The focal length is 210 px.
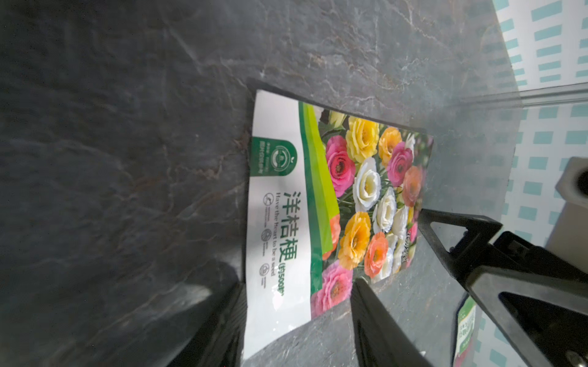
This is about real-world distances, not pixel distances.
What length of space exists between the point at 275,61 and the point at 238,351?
120 millimetres

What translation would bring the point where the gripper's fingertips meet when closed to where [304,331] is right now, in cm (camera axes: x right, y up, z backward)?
(0.5, -3.8, -3.2)

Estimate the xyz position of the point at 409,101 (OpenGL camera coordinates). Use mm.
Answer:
(93, 59, -170)

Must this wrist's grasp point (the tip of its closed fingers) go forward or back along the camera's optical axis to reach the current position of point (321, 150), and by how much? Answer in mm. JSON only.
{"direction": "forward", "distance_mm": 20}

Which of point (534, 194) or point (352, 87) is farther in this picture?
point (534, 194)

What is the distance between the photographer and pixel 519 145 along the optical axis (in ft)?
1.813

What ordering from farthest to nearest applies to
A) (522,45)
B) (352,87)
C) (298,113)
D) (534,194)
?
(534,194)
(522,45)
(352,87)
(298,113)

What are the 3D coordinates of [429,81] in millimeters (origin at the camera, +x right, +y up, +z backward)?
(122, 83, -187)

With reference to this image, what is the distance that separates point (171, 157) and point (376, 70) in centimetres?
13.2

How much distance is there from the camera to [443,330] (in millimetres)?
321

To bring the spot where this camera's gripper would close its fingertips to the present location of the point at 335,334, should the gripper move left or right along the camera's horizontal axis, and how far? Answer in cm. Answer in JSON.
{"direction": "right", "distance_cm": 2.8}

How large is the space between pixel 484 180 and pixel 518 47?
0.269 metres

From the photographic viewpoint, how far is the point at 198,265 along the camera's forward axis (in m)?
0.084

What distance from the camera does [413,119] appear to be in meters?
0.178

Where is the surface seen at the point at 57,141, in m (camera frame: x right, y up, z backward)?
(-0.065, 0.009, -0.056)

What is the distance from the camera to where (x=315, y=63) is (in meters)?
0.107

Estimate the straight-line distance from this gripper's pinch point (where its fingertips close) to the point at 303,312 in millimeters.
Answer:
37

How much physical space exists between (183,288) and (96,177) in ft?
0.158

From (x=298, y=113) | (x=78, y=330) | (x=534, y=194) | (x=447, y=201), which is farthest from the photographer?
(x=534, y=194)

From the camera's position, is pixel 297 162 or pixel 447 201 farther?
pixel 447 201

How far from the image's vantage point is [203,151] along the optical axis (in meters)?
0.079

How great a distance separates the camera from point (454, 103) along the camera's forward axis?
0.230 metres

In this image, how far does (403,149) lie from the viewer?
0.172 m

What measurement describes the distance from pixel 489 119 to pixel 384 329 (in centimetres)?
41.4

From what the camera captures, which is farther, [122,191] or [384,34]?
[384,34]

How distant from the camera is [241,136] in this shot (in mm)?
87

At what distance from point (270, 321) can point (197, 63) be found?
11.7cm
